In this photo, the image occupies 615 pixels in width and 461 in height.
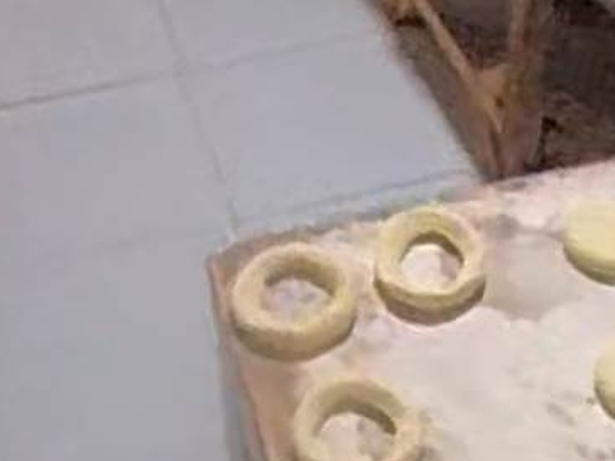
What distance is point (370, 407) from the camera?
0.60 meters

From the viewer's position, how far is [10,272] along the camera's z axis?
2022 millimetres

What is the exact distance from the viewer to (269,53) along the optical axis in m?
2.25

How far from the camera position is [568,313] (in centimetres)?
64.1

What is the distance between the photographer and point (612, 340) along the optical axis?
2.057 ft

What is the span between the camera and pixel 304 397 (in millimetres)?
599

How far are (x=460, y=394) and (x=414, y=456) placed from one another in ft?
0.13

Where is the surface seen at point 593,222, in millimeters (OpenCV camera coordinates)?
(151, -5, 678)

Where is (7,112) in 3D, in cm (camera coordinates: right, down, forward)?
(-51.7, -20.4, 214.2)

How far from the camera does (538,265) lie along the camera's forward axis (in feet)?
2.17

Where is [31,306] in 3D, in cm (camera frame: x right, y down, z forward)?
(-44.1, 12.1, 199.3)

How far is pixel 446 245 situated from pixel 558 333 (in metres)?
0.08

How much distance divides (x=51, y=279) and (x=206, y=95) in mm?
426

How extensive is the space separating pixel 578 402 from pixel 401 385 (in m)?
0.08

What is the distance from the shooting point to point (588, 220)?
2.225 feet

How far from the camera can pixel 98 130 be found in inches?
84.55

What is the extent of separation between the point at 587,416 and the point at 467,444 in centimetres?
5.8
